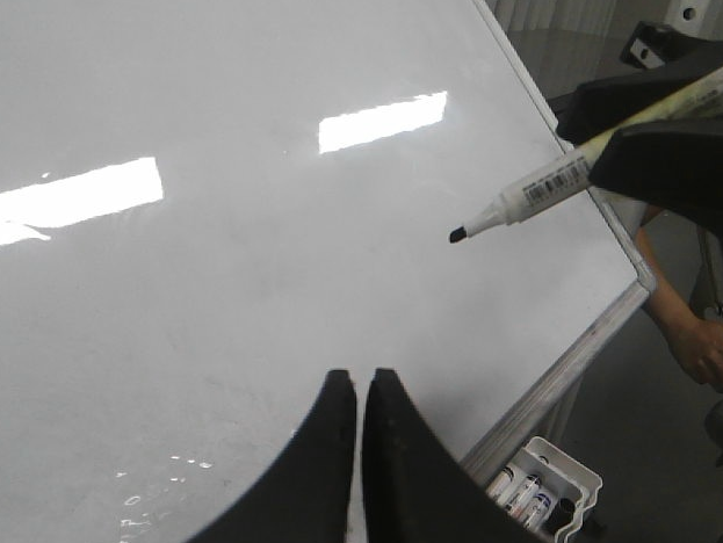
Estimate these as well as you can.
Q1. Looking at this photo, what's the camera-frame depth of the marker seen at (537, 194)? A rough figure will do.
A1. Roughly 21 centimetres

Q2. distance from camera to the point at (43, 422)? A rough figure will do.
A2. Roughly 21 centimetres

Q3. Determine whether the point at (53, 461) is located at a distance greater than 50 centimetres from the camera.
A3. No

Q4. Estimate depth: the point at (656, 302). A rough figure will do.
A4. Roughly 97 centimetres

